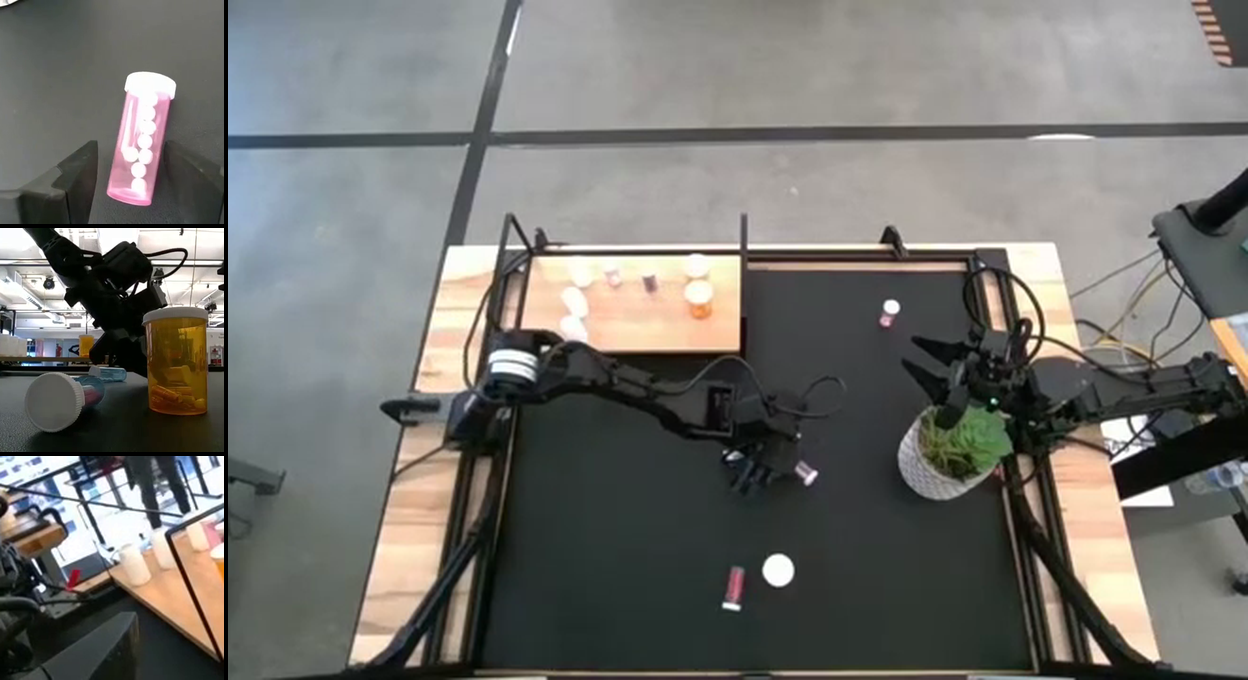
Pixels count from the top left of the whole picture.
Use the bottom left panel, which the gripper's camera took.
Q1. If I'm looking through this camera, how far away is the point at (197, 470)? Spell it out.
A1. three hundred eighty-nine centimetres

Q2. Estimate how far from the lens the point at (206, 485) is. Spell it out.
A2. three hundred eighty-nine centimetres

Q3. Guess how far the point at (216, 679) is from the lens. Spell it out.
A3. forty-five centimetres

